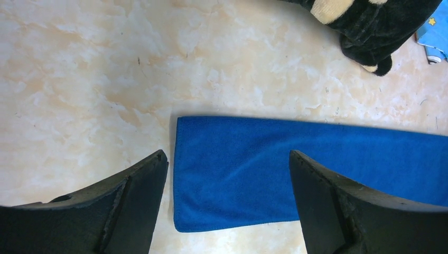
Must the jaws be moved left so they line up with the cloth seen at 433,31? no
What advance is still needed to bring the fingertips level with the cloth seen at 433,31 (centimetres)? 28.1 cm
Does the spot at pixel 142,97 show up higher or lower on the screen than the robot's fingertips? higher
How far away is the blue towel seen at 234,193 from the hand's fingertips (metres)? 0.177 m
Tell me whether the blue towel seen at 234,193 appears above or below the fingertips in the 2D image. below
